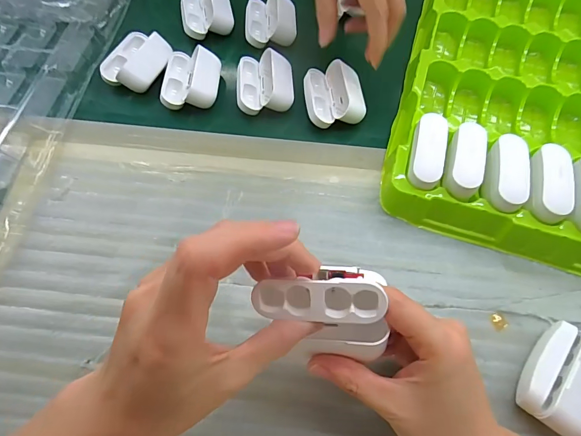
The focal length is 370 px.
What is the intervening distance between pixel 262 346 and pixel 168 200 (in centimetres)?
18.3

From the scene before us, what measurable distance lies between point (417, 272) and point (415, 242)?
0.03 m

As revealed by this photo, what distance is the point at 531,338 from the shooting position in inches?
9.86

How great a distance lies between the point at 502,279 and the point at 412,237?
0.237ft

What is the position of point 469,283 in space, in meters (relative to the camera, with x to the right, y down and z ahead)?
(0.135, 0.049, 0.270)

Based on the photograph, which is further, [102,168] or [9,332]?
[102,168]

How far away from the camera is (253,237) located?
0.13 m

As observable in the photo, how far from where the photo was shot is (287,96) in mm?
346

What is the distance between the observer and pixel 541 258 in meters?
0.27

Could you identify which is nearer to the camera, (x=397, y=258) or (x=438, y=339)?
(x=438, y=339)

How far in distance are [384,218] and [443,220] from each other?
0.05 m

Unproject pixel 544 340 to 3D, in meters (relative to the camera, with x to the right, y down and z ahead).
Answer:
(0.169, 0.081, 0.236)

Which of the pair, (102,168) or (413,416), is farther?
(102,168)

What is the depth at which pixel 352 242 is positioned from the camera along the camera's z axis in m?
0.28

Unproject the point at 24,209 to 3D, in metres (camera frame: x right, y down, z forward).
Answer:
(-0.213, -0.007, 0.302)

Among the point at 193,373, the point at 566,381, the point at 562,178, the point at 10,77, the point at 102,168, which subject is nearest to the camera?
the point at 193,373

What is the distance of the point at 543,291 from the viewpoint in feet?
0.87

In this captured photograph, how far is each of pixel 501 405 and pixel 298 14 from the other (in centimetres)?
40.9

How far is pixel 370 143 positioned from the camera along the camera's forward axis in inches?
13.20

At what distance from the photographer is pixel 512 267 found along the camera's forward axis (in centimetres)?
27.4

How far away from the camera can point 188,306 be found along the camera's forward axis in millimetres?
126

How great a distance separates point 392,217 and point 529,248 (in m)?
0.10

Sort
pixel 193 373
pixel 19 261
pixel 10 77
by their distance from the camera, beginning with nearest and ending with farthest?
pixel 193 373 < pixel 19 261 < pixel 10 77
